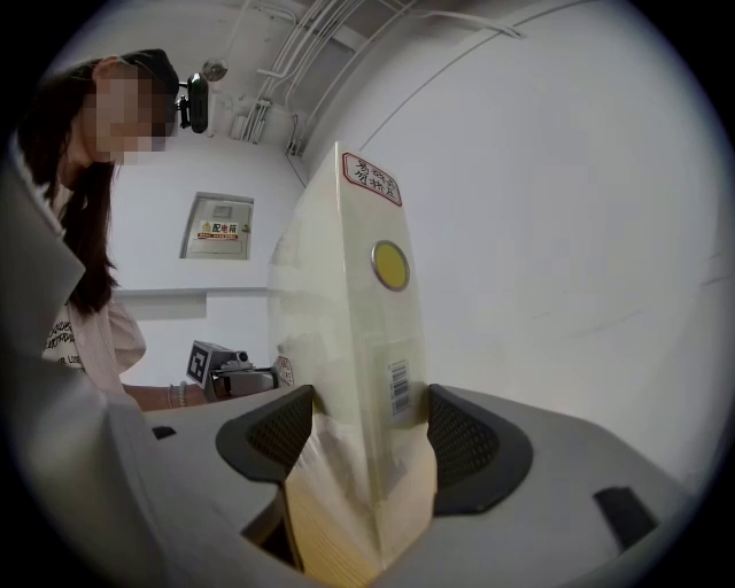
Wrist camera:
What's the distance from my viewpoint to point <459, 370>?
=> approx. 498 millimeters
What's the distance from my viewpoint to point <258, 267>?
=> approx. 1046 millimeters
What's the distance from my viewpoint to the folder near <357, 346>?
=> approx. 80 millimeters
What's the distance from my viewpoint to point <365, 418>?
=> approx. 76 millimeters
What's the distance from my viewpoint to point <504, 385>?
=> approx. 389 millimeters
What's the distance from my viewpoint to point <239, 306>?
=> approx. 943 millimeters
